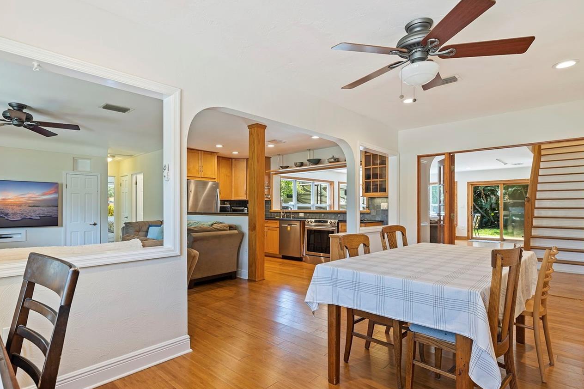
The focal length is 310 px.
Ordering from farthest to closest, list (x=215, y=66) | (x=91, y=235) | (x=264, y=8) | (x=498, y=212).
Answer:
1. (x=498, y=212)
2. (x=91, y=235)
3. (x=215, y=66)
4. (x=264, y=8)

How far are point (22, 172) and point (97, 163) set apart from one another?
1298 millimetres

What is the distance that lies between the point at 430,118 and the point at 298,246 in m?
3.28

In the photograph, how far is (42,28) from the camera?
1.76 meters

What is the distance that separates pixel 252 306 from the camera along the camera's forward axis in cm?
346

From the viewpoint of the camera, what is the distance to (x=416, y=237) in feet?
17.7

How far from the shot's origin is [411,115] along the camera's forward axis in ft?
15.6

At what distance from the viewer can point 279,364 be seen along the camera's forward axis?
2.21 metres

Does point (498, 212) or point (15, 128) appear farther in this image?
point (498, 212)

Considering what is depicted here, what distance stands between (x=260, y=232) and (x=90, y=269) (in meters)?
2.88

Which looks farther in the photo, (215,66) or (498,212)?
(498,212)

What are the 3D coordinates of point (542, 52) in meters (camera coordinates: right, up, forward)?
(2.11, 1.20, 2.89)

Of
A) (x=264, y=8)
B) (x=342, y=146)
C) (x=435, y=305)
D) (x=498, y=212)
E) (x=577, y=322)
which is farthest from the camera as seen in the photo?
(x=498, y=212)

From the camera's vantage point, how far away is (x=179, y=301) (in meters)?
2.35

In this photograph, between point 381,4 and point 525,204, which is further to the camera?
point 525,204

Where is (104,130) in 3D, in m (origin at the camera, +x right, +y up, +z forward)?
(-3.22, 1.08, 5.18)

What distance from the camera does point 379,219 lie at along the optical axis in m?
6.10

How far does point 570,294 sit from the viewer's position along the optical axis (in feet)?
14.1

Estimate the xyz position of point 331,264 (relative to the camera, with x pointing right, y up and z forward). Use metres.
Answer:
(0.25, -0.47, 2.06)

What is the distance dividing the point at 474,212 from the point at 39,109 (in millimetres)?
11624

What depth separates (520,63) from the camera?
123 inches

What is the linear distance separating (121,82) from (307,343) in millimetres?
2425

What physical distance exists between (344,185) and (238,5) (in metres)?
7.23
